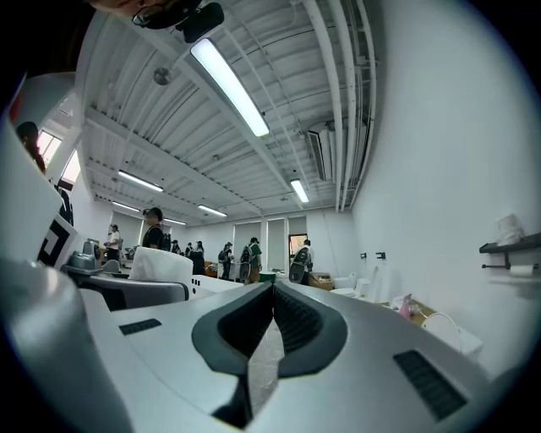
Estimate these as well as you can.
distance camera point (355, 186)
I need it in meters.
Approx. 2.90 m.

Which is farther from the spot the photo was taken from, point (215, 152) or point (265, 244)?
Point (265, 244).

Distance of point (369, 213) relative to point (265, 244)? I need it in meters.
Approx. 3.73 m.

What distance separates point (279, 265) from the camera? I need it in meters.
Approx. 4.85 m.

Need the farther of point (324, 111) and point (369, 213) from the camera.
Point (369, 213).

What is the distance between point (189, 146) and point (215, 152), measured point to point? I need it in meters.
Approx. 0.52 m.

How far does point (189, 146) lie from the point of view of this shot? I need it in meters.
Approx. 2.07 m.

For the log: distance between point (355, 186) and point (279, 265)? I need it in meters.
Approx. 3.77 m.

